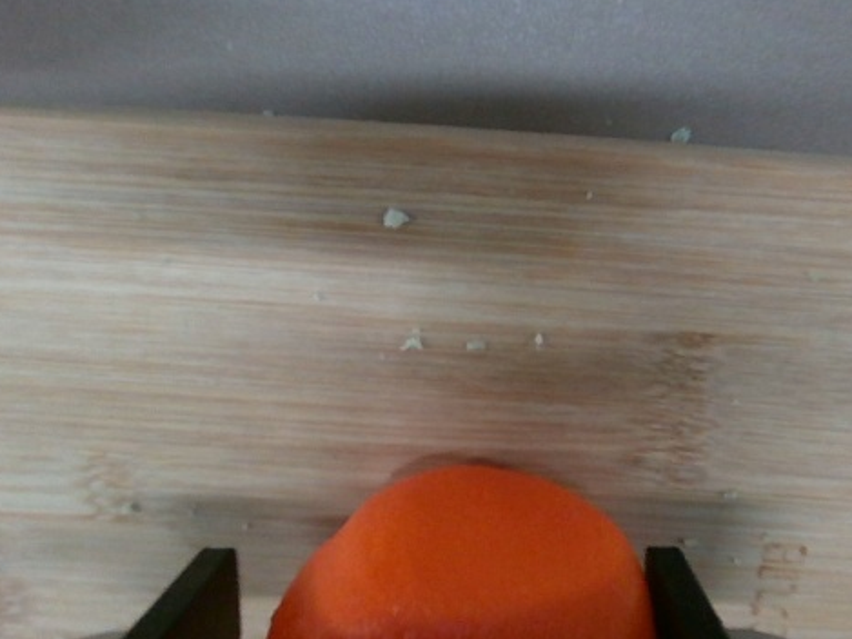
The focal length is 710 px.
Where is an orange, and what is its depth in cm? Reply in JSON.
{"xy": [478, 598], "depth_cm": 11.4}
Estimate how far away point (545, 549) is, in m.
0.12
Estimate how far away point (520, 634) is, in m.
0.11
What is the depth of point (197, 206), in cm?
13.3
